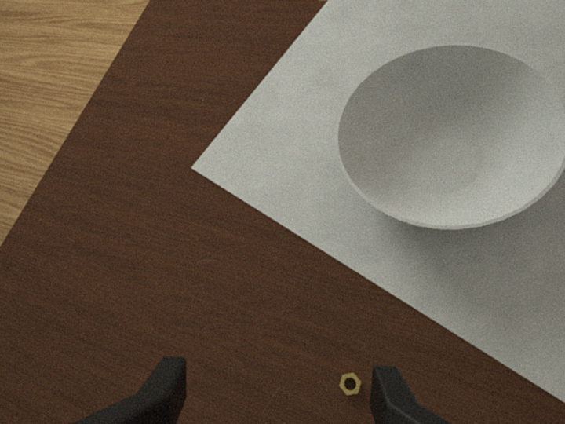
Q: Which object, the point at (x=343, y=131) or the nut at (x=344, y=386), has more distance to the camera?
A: point at (x=343, y=131)
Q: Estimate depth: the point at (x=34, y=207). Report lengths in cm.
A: 53.0
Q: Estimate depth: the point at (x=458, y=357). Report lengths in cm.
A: 33.4
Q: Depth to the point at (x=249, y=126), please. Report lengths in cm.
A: 48.9
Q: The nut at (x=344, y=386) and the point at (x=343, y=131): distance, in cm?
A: 23.1
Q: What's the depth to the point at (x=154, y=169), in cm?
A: 50.2
